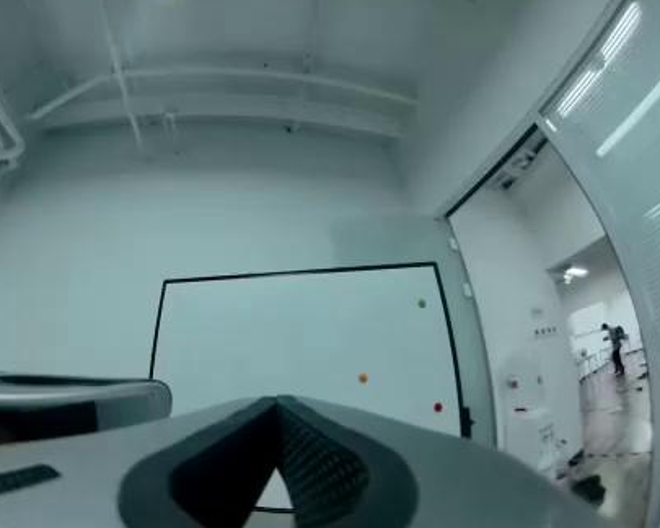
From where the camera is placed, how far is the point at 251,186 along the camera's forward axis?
5.908 feet

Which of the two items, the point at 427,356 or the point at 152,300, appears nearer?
the point at 427,356

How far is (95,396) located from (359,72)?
261.5 cm

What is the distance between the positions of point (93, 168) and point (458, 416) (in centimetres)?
284.5

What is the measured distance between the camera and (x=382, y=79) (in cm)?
201.4

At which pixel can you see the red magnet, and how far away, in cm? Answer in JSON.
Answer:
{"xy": [439, 408], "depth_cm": 78.5}

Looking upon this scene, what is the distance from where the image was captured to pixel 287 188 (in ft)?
6.234

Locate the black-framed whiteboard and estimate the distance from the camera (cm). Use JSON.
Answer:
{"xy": [279, 339], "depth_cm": 86.2}

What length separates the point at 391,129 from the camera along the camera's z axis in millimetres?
2214

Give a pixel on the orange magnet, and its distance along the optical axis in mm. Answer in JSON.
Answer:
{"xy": [364, 378], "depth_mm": 821}

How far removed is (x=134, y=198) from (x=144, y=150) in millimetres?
451

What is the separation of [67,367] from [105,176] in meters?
1.493

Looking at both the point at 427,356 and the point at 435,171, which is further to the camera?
the point at 435,171

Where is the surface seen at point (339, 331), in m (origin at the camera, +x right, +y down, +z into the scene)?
(0.040, 0.248, 0.891)

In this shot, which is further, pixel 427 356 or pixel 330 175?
pixel 330 175

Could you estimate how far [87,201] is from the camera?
1.280m

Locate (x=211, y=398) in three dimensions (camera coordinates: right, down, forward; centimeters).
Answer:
(-41.2, 49.1, 74.4)

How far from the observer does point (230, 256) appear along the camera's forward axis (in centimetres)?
149.4

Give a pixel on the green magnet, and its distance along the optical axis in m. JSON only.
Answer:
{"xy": [421, 305], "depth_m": 0.951}

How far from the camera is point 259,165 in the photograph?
6.322ft

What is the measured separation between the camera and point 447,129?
178.0cm
